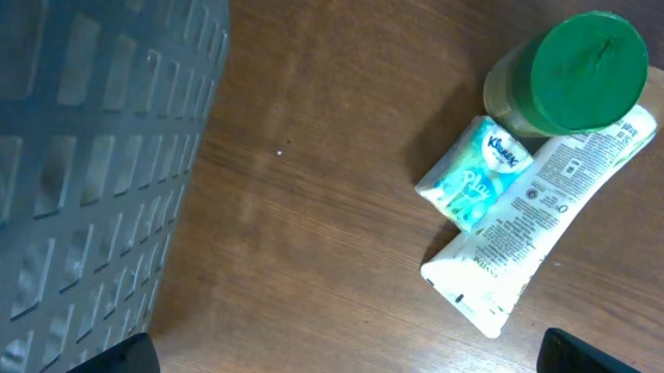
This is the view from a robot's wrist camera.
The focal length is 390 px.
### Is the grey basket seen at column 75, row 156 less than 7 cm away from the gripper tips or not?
no

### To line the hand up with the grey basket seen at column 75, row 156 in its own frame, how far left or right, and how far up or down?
left by 8.9 cm, up by 3.4 cm

